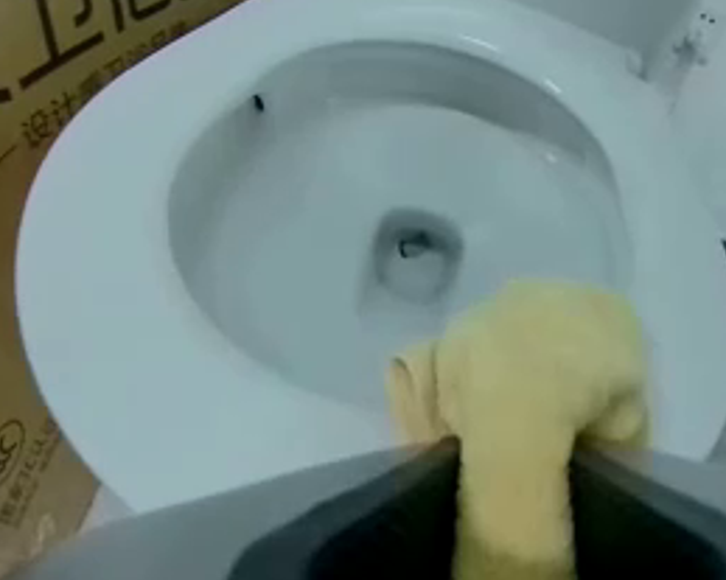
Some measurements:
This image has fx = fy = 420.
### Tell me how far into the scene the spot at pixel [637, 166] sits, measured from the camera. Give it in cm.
Maybe 23.1 cm.

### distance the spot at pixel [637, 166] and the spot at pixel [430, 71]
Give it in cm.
About 20.2 cm apart.

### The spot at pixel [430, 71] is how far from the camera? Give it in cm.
Roughly 34.1 cm.

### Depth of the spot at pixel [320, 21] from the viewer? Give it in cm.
It's about 28.8 cm away.

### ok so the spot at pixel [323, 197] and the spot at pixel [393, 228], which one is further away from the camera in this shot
The spot at pixel [393, 228] is deeper.

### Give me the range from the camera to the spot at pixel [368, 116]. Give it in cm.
It's roughly 39.1 cm from the lens.

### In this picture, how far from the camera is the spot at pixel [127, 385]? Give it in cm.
Roughly 13.0 cm from the viewpoint.

